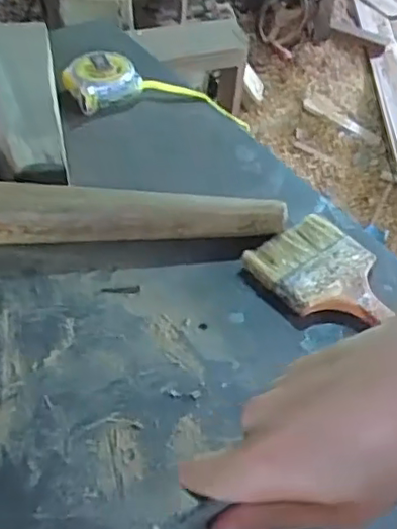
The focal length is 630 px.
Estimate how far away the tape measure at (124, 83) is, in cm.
64.4
